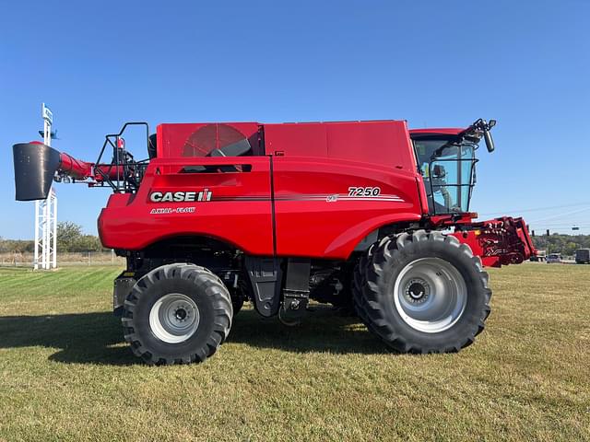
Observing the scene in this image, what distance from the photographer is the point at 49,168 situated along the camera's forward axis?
601 cm

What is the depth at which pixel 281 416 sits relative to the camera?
332 cm

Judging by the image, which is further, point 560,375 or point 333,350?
point 333,350

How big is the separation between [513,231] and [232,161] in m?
4.32

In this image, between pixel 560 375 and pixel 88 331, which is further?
pixel 88 331

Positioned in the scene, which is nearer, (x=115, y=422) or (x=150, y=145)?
(x=115, y=422)

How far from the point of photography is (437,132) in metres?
6.22

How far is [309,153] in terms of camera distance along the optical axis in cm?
562

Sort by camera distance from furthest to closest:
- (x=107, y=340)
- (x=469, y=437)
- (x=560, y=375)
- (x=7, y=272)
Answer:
(x=7, y=272) > (x=107, y=340) > (x=560, y=375) > (x=469, y=437)

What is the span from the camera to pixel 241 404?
359 centimetres

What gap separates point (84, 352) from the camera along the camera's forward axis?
17.7 feet

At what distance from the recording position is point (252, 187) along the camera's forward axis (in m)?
5.25

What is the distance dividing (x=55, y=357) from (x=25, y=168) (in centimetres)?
262

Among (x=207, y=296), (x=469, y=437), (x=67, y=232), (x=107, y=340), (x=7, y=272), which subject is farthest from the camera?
(x=67, y=232)

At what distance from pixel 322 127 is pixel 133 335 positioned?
3548 millimetres

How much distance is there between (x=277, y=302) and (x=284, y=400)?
190 cm

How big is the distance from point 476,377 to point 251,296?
2810 millimetres

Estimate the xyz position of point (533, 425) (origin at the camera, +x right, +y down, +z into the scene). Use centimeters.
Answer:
(176, 151, 308)

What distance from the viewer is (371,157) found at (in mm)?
5594

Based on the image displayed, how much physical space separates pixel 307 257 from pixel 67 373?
299cm

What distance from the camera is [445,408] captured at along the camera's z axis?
11.1ft

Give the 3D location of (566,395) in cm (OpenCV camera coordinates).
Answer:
(233, 150, 359)

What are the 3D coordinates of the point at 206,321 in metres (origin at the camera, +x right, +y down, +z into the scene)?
(-1.04, 1.19, 4.93)
